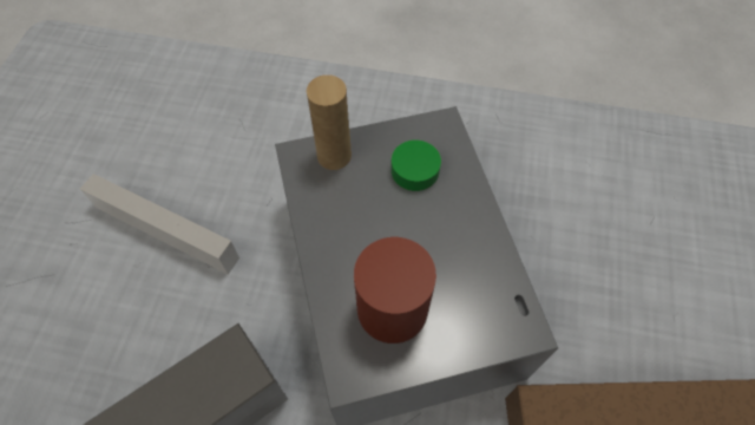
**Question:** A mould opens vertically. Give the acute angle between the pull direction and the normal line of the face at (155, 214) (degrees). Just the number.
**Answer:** 0

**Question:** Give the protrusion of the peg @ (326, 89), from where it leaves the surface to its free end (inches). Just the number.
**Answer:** 2

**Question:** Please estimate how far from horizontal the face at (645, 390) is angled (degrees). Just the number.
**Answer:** 0

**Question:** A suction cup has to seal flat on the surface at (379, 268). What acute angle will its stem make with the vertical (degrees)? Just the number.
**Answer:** 0

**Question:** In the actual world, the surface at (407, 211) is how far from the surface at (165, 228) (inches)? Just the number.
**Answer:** 5

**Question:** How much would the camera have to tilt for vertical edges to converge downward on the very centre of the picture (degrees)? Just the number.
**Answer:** 29

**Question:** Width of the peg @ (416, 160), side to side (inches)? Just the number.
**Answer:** 1

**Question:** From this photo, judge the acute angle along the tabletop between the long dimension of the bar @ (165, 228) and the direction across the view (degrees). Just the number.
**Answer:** 27

